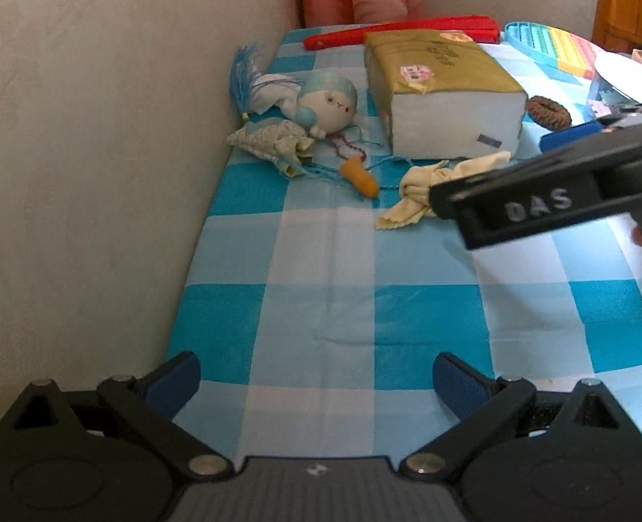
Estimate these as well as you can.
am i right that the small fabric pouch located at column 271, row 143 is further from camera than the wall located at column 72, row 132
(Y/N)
Y
